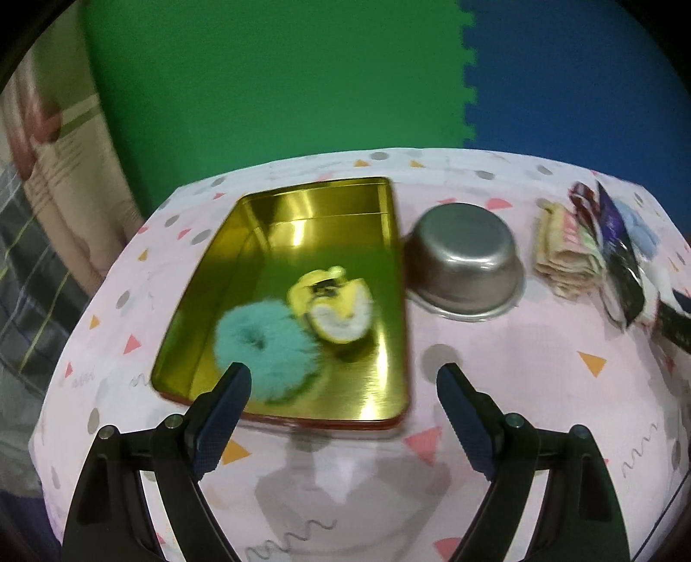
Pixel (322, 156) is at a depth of 0.43 m.
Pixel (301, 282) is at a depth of 0.23 m.
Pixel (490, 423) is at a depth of 0.07 m.
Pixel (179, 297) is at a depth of 0.26 m.
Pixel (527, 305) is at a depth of 0.19 m.
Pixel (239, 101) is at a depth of 0.37 m.
